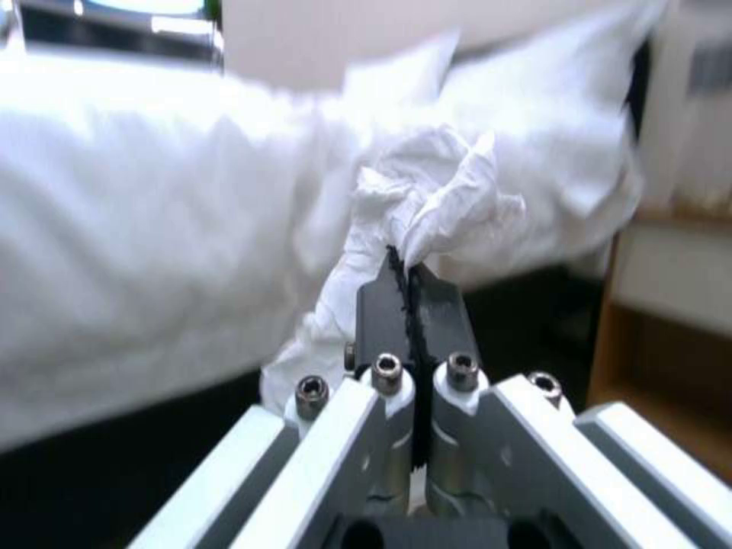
lens-to-point [76, 357] distance (m) ... 0.30
point [281, 210] range from camera (m) ... 0.39
distance from camera to point [62, 239] (m) ... 0.28
point [671, 147] observed depth (m) ... 1.08
point [310, 132] depth (from camera) (m) ... 0.42
closer to camera (point [240, 213] vs point [90, 264]) ... point [90, 264]
point [671, 147] to point [90, 264] dist (m) ... 1.38
line length point [62, 239] to point [310, 132] (m) ... 0.24
